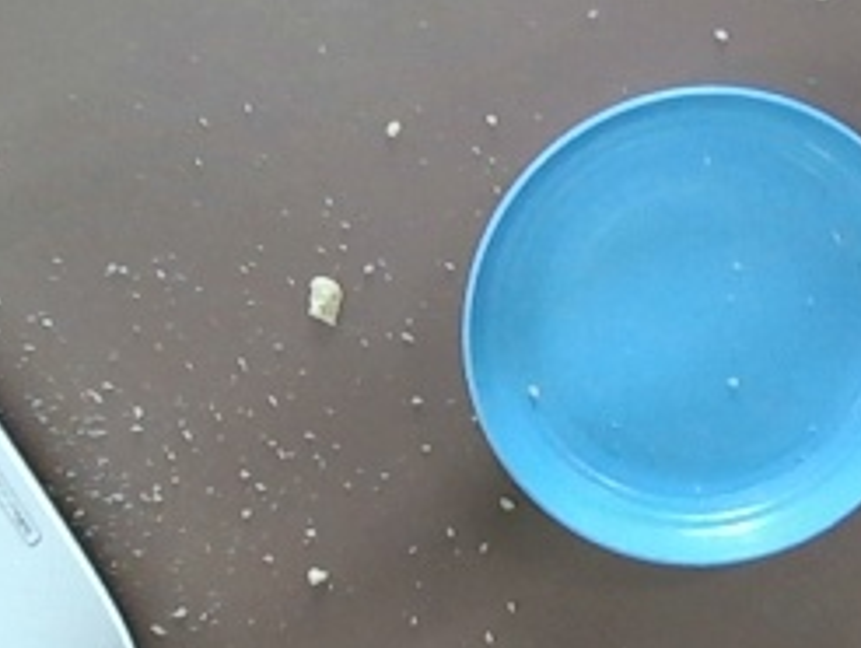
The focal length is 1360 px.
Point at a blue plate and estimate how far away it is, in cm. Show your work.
Location: (705, 288)
Edge pixels: (705, 89), (705, 562)
Size in pixels = 562 - 89 = 473 px
Actual size ~ 19.6 cm
Depth = focal length * actual size / size in pixels = 1360 * 19.6 / 473 = 56.4 cm
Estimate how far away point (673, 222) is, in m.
0.56
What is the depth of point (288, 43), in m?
0.54
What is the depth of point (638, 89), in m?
0.55
